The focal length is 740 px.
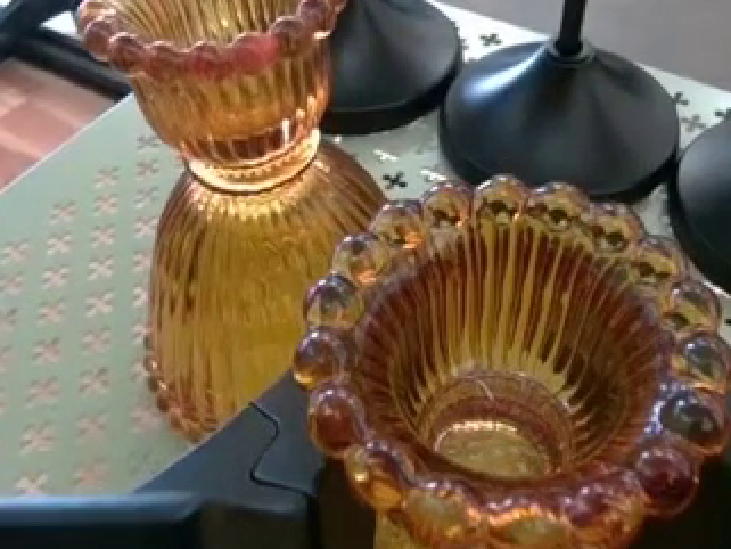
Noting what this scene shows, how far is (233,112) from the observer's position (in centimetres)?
11.0

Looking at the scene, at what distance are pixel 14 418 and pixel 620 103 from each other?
0.546ft

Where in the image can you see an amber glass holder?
[511,383]

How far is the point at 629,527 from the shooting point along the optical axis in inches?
2.38

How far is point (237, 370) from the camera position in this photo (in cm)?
14.2

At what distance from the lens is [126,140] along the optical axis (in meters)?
0.225

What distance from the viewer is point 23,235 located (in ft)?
0.665

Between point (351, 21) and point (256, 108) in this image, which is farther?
point (351, 21)

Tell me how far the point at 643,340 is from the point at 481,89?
148mm

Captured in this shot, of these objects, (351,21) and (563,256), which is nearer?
(563,256)

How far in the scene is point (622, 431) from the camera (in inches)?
2.77

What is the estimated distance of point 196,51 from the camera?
4.00 inches

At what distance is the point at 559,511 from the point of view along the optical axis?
2.40 inches

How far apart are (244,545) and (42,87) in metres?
0.486

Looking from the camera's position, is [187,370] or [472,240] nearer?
[472,240]

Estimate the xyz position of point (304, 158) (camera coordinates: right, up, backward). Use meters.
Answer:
(-0.010, 0.020, -0.128)

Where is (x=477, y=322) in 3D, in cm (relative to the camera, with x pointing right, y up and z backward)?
(1.3, -0.6, -8.7)
